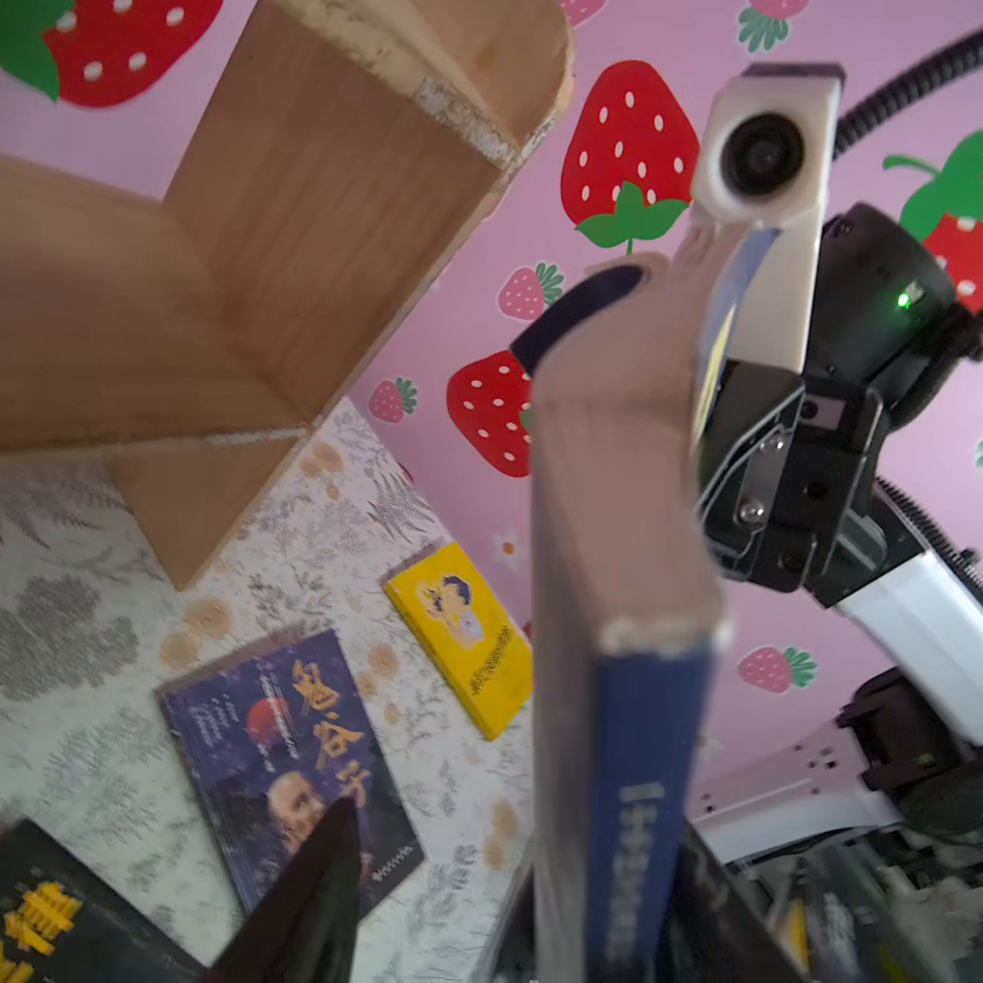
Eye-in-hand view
Input: Measure the book at pixel (476, 645) for me, longest side. Use millimetres. No need to be exact. Number only.
Output: 213
Input: how far away is the book at pixel (476, 645) from the camera in this shot
Use millimetres. No need to be exact. Number only.
Output: 704
